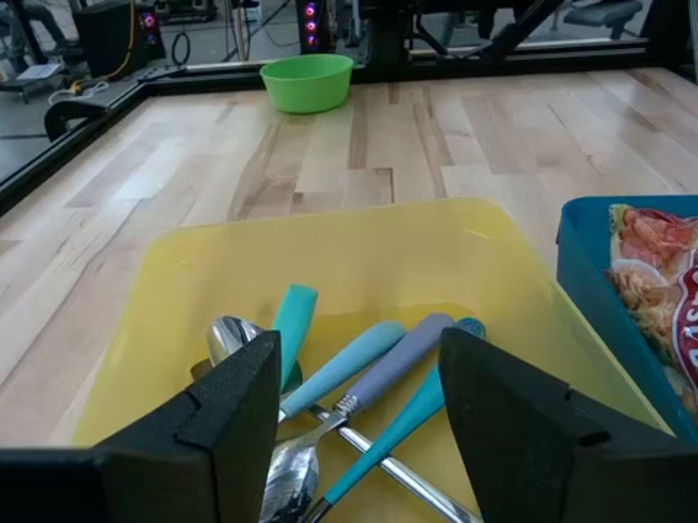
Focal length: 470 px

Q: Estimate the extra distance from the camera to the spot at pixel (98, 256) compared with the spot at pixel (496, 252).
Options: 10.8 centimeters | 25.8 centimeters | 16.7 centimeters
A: 10.8 centimeters
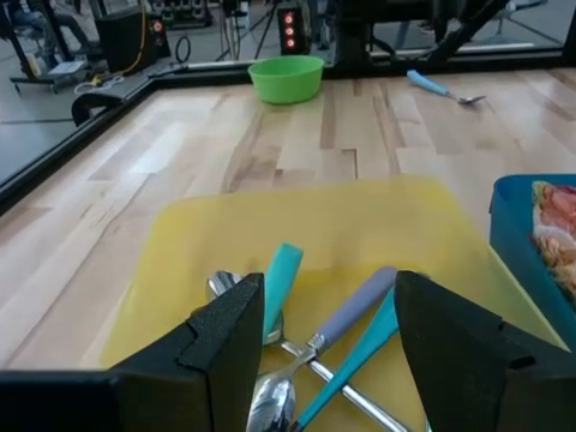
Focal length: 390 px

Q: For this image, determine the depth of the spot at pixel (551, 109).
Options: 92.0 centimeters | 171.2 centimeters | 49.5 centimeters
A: 49.5 centimeters
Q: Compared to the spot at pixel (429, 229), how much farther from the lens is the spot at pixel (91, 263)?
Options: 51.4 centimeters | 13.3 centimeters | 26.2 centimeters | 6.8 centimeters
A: 6.8 centimeters
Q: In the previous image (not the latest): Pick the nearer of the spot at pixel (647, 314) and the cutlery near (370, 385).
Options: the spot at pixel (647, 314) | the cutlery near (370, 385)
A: the spot at pixel (647, 314)
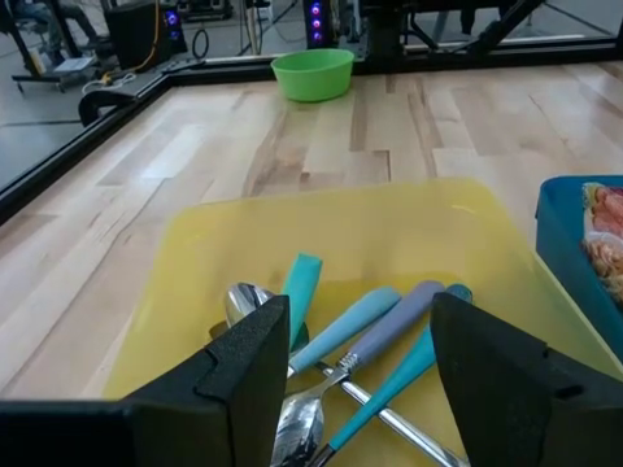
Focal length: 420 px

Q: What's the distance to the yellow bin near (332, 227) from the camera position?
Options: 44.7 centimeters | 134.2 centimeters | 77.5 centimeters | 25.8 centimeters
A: 25.8 centimeters
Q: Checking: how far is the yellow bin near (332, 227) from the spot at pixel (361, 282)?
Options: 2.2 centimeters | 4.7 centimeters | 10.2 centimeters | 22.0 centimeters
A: 4.7 centimeters
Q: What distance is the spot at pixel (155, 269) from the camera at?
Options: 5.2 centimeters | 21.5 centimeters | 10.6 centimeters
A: 21.5 centimeters
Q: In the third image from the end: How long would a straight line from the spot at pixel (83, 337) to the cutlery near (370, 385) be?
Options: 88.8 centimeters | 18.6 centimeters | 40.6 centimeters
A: 18.6 centimeters
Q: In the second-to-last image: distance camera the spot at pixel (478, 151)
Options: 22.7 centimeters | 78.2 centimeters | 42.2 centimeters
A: 42.2 centimeters
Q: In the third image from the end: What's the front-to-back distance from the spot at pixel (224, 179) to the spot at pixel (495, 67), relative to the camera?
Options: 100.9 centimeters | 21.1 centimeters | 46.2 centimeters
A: 21.1 centimeters
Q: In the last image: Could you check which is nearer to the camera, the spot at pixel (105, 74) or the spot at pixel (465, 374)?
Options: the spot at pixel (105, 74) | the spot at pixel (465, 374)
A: the spot at pixel (465, 374)
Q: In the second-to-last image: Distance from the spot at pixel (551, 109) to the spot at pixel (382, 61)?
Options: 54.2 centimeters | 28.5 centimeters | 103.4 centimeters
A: 28.5 centimeters
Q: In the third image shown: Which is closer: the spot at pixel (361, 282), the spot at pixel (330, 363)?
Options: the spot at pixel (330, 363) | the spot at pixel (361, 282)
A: the spot at pixel (330, 363)
